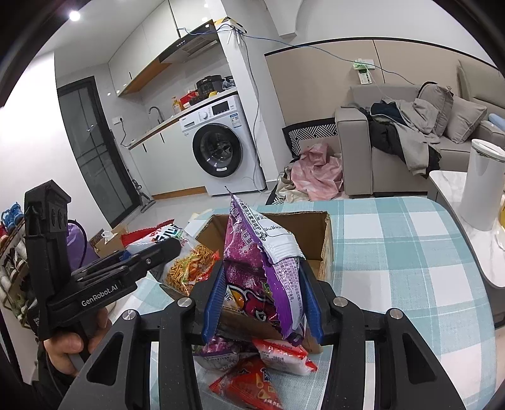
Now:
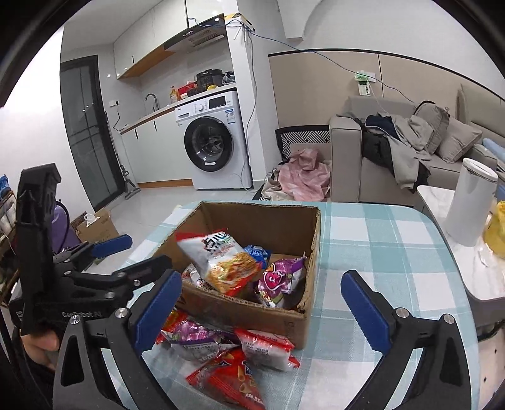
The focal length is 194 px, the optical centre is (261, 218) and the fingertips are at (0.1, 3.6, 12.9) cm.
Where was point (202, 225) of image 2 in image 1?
[216, 237]
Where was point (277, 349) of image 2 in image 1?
[292, 357]
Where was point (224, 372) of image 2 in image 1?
[243, 380]
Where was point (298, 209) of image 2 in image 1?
[307, 215]
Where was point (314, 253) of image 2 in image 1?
[324, 261]
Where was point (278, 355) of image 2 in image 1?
[293, 362]
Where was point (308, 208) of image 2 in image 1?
[317, 214]
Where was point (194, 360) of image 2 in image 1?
[215, 370]
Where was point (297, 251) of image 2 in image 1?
[309, 257]
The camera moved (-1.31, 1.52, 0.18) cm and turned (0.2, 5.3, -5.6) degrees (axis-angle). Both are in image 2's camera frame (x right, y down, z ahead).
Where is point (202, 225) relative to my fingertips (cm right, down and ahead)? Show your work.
Match in image 1: (216, 237)
Lens distortion: small
With the camera's turn undone = (216, 237) rotated by (-0.2, -5.3, 5.6) degrees = (195, 233)
Shift in y = 233 - 225 = 8 px, too small to triangulate
Estimated depth ~ 35.0 cm
Right of the camera ~ -11.1 cm
Down from the camera ~ 1.2 cm
Offset = (right, down, depth) - fingertips = (-11.1, 1.2, 35.0) - (0.1, 3.6, 12.9) = (-11.2, -2.4, 22.1) cm
Between the fingers? no
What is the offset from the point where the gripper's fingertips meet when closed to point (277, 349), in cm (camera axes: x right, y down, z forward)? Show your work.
Match in image 1: (292, 357)
Lens distortion: too large to triangulate
Estimated depth ~ 16.3 cm
Right of the camera ~ 1.6 cm
Down from the camera ~ 13.3 cm
Offset = (right, down, depth) - fingertips = (1.6, 13.3, 16.3) - (0.1, 3.6, 12.9) = (1.5, 9.7, 3.4) cm
Between the fingers? no
